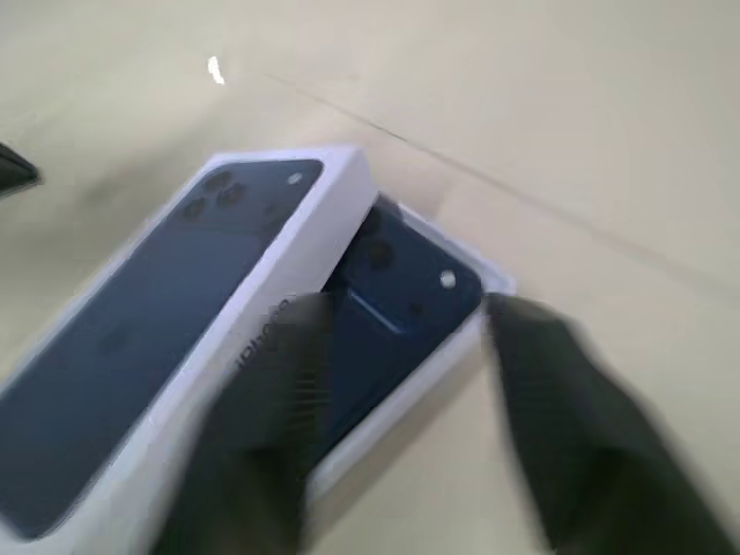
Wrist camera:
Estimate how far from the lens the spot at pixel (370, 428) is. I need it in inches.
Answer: 5.9 in
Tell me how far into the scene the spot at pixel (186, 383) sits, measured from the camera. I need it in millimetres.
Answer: 132 mm
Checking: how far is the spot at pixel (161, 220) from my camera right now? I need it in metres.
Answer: 0.205 m
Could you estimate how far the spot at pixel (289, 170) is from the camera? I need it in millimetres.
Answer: 185 mm
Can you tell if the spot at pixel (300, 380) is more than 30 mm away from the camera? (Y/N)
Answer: Y
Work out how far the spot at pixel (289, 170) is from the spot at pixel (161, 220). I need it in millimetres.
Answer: 67 mm
